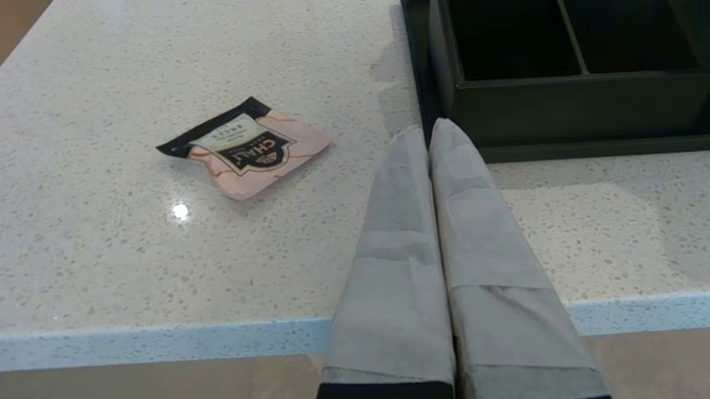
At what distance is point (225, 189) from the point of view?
354mm

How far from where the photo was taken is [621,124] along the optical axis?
352mm

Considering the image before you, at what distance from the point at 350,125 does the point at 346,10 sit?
0.577 feet

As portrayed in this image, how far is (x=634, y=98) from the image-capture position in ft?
1.099

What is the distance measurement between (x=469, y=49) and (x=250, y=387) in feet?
3.132

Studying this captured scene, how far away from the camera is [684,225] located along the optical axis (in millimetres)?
328

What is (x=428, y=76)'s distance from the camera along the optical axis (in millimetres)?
432

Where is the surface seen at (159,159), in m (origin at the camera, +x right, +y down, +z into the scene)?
(-0.140, -0.030, 0.393)

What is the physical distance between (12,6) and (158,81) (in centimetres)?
213.4

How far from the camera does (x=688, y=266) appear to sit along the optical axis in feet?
1.011

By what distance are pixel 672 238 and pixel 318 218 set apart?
21.7cm

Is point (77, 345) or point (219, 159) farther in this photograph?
point (219, 159)

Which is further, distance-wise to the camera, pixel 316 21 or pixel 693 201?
pixel 316 21

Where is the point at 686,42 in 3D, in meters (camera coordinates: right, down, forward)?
(0.216, -0.103, 0.342)

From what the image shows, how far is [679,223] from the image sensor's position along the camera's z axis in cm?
32.9

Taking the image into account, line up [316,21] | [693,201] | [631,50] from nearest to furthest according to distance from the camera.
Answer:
[693,201] < [631,50] < [316,21]

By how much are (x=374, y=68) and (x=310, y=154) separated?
120 millimetres

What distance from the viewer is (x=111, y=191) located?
0.374m

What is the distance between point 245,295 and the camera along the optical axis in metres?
0.315

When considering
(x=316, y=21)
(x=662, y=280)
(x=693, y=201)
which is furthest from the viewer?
(x=316, y=21)

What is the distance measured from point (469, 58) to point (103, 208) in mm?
273

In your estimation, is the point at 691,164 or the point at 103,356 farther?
the point at 691,164

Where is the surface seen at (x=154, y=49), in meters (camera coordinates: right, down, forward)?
(-0.181, -0.136, 0.492)
